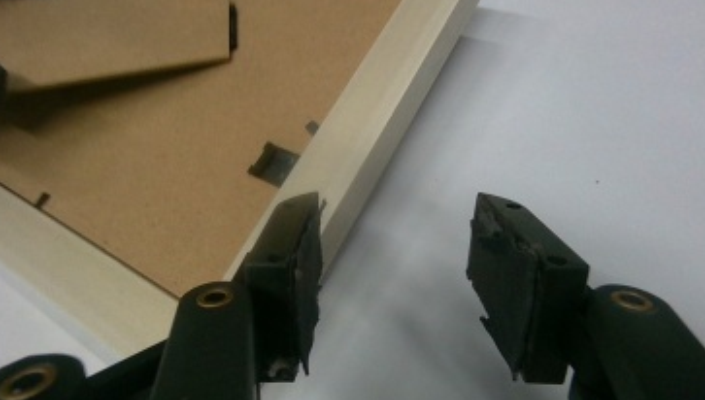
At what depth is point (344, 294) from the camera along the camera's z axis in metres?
0.147

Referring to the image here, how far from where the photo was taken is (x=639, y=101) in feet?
0.545

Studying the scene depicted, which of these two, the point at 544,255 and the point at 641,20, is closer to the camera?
the point at 544,255

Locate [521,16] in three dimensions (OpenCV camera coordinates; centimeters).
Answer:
(8.3, -9.0, 20.6)

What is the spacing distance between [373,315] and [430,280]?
2.3 centimetres

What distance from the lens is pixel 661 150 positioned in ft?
0.502

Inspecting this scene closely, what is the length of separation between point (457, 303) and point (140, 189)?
0.129 m

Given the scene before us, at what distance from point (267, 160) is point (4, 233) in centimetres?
10.9

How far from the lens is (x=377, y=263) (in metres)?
0.151

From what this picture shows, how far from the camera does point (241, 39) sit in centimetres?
19.8

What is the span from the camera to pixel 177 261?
13.9 centimetres

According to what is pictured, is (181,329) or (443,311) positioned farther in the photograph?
(443,311)

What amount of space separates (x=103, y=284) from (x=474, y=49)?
180 mm

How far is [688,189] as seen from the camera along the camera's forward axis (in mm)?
143

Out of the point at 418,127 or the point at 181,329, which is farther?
the point at 418,127

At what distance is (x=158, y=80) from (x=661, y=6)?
23.3 centimetres

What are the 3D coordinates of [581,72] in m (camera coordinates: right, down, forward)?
(0.098, -0.054, 0.180)

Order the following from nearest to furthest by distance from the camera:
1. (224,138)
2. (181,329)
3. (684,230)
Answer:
(181,329)
(684,230)
(224,138)

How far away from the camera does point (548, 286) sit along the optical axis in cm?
7.0

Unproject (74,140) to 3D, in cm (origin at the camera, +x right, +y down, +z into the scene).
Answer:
(-12.5, -2.7, 19.0)

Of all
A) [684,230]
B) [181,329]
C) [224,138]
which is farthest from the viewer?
[224,138]

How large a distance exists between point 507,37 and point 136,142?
0.175 m

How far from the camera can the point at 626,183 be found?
0.149 m
